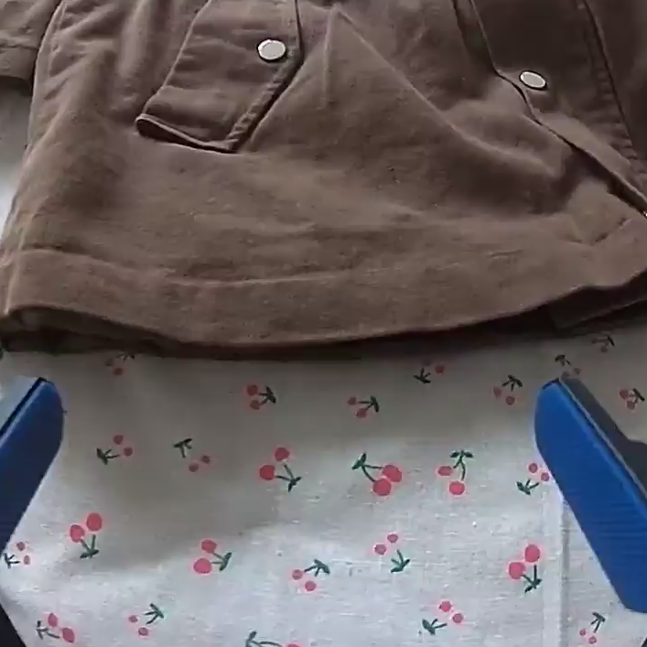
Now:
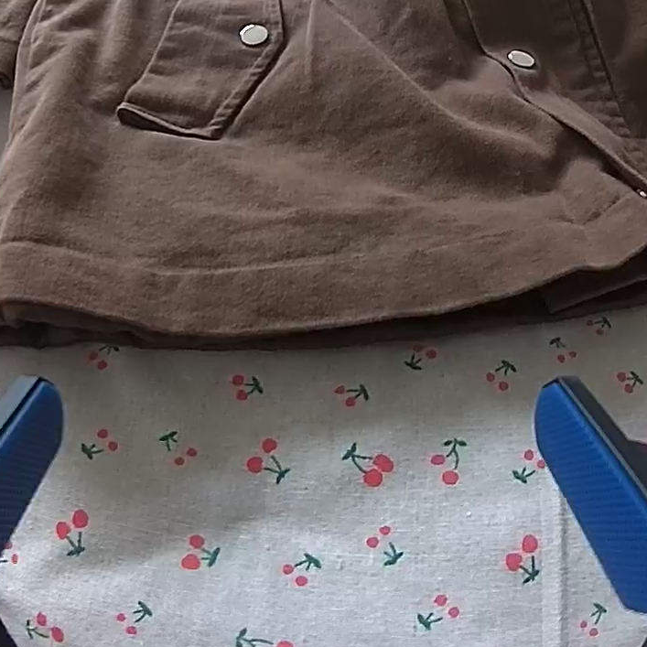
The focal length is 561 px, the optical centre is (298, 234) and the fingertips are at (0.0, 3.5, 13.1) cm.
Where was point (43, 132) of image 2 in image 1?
[64, 140]
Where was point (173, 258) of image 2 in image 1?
[193, 268]
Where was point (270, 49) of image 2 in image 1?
[287, 65]
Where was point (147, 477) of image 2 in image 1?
[162, 482]
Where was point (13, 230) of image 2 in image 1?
[35, 236]
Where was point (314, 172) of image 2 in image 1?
[331, 188]
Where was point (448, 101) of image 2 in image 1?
[462, 121]
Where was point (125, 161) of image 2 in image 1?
[145, 172]
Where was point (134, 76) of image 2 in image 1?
[153, 87]
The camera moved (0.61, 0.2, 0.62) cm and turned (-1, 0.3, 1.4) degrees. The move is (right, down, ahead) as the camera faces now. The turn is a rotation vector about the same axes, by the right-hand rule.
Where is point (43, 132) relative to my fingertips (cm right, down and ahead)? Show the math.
In image 1: (64, 140)
Lens distortion: too large to triangulate
Depth ≈ 25.6 cm
Right of the camera ≈ -12.7 cm
Down from the camera ≈ -5.1 cm
Offset = (right, down, depth) − fingertips = (-12.7, -5.1, 25.6) − (0.0, 3.5, 13.1) = (-12.7, -8.6, 12.5) cm
Would closing now pinch that exact spot? no
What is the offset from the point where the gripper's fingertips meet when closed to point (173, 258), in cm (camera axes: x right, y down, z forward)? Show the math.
In image 1: (193, 268)
Lens distortion: small
With the camera's turn undone = (193, 268) rotated by (1, -0.3, -1.4) degrees = (191, 261)
Shift in x = 191 − 173 = 18 px
Pixels from centre = 191 − 298 = -107 px
Depth = (focal length × move right − pixels from centre × move ahead) / shift = (561 × 0.61 − (-107) × 0.62) / 18 = (342.21 − (-66.34)) / 18 = 408.55 / 18 = 22.7 cm
Right of the camera ≈ -5.2 cm
Down from the camera ≈ 0.9 cm
Offset = (right, down, depth) − fingertips = (-5.2, 0.9, 22.7) − (0.0, 3.5, 13.1) = (-5.2, -2.6, 9.6) cm
Would closing now pinch that exact spot? no
